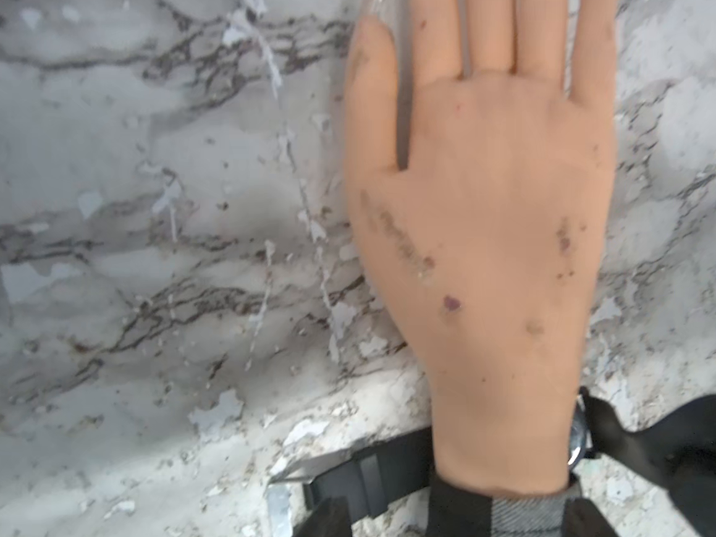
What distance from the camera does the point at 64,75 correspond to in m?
0.14

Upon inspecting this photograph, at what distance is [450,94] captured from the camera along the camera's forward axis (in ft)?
0.41

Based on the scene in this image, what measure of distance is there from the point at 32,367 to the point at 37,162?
0.174 ft

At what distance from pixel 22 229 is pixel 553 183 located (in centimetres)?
15.0

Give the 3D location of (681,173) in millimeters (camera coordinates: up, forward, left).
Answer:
(46, 182, -164)

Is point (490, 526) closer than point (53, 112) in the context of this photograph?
Yes

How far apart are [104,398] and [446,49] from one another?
0.14m

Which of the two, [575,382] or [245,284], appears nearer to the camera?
[575,382]

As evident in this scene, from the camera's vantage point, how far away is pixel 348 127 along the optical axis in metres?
0.13

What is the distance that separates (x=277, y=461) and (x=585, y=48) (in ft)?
0.53

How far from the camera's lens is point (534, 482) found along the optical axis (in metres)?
0.12

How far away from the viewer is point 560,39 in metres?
0.12

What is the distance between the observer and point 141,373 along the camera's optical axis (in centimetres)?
14.2

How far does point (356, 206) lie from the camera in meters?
0.13

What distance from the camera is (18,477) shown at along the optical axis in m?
0.14

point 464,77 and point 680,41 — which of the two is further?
point 680,41

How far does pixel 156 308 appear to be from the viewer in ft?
0.47

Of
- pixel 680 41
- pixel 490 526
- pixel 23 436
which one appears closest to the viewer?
pixel 490 526

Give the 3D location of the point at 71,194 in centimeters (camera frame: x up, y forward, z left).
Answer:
(1.9, 13.9, 7.7)

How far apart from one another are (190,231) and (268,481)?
0.264ft

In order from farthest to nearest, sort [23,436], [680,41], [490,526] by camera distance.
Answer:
1. [680,41]
2. [23,436]
3. [490,526]

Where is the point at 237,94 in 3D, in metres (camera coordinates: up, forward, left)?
(0.052, 0.146, 0.036)

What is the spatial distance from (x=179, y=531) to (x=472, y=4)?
179 mm
